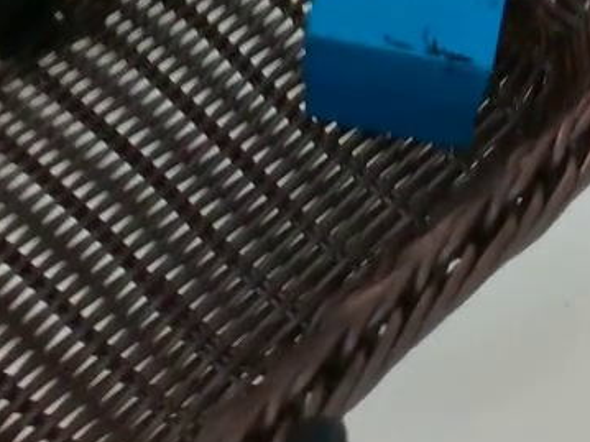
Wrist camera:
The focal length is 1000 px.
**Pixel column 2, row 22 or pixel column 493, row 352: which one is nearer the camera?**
Pixel column 2, row 22.

